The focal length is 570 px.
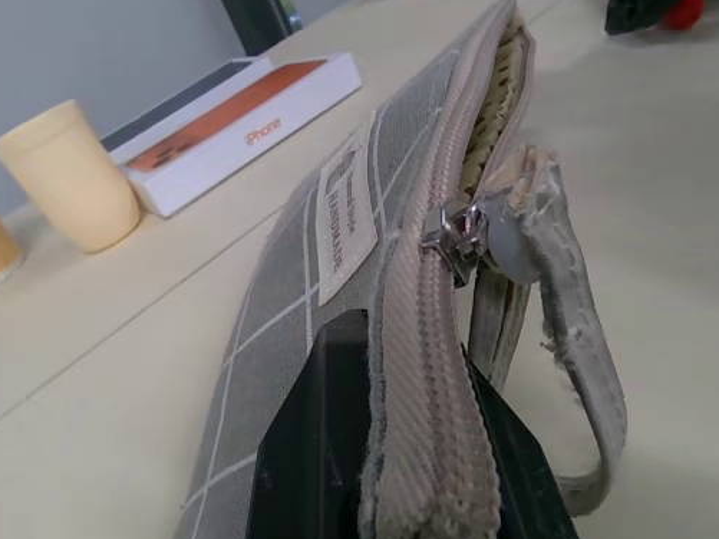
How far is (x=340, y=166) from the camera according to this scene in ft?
0.56

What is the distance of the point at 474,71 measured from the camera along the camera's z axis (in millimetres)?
123

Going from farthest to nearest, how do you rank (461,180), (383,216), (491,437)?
(383,216) > (461,180) > (491,437)

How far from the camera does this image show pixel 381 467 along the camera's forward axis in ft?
0.20

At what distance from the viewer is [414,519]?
0.182 feet

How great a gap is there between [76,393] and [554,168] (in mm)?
215

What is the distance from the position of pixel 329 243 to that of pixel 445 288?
0.07m

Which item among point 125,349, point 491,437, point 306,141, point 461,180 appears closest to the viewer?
point 491,437

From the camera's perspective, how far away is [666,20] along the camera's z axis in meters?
0.28

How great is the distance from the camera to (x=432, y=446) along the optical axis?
0.06 meters

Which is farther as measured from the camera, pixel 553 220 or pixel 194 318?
pixel 194 318

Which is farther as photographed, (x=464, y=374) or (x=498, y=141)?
(x=498, y=141)

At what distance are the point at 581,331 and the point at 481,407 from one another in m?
0.02

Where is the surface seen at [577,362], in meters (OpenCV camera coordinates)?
(0.029, 0.012, 0.076)

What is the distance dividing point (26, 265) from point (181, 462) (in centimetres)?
29.8

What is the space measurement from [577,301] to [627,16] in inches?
10.34

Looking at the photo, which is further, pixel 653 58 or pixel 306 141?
pixel 306 141

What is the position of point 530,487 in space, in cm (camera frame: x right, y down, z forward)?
(1.8, 2.3, 6.1)

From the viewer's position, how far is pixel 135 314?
0.26m

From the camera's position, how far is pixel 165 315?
25.1cm

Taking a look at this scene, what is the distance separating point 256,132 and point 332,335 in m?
0.32

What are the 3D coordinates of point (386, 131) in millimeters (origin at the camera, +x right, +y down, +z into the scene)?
(7, -37, 153)

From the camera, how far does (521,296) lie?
0.09m
